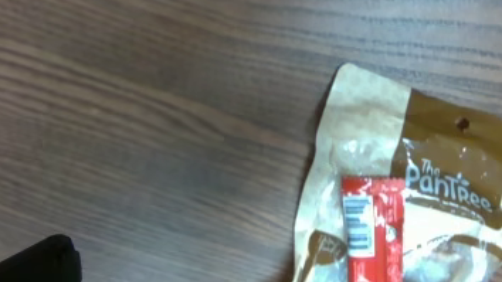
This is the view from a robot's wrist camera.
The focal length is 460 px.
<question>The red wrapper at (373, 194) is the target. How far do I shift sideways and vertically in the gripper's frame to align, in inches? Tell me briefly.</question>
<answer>Go 1.2 inches right and 3.2 inches down.</answer>
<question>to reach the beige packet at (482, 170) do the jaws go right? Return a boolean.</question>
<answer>True</answer>
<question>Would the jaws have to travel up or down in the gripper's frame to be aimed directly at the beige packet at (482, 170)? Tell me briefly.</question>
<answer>You'd move down.</answer>
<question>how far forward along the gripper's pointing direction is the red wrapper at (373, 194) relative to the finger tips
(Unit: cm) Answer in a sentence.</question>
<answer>To be level with the red wrapper at (373, 194), the gripper must still advance 12.7 centimetres.</answer>
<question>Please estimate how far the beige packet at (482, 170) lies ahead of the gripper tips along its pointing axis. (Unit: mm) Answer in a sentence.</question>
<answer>Only counting the approach direction, the beige packet at (482, 170) is forward of the fingertip plane by 144 millimetres.</answer>
